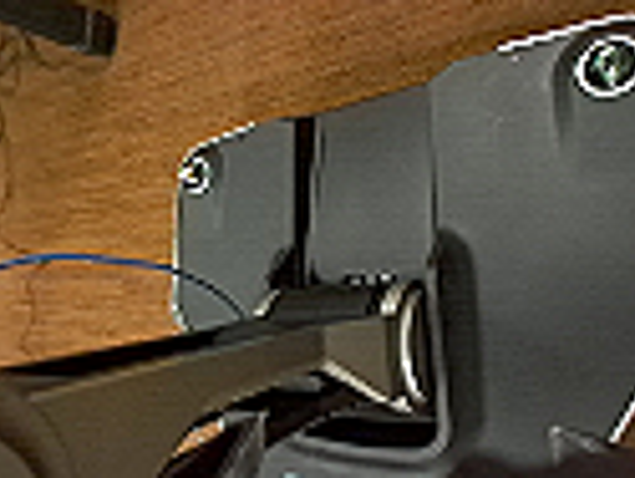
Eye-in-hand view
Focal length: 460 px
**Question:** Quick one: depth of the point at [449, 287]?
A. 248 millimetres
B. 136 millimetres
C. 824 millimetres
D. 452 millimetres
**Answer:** D.

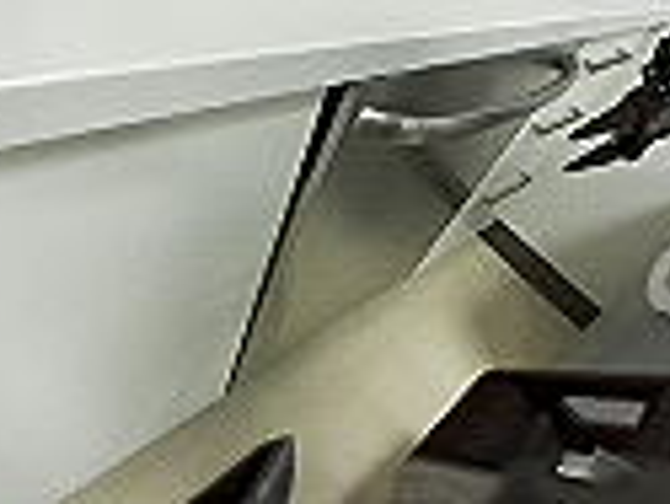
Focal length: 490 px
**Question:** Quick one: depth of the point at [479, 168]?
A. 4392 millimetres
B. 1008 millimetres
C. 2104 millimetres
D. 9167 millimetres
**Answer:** B.

